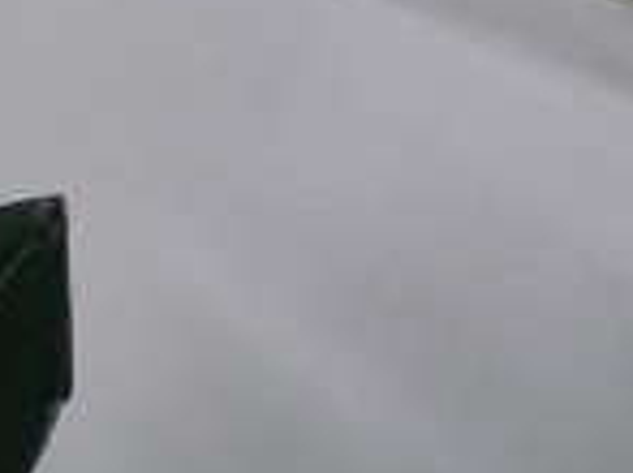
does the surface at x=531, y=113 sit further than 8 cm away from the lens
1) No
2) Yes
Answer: 2
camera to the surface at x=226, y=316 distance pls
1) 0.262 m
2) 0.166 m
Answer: 2
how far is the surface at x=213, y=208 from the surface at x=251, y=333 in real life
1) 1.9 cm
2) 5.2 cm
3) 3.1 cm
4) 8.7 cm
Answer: 3
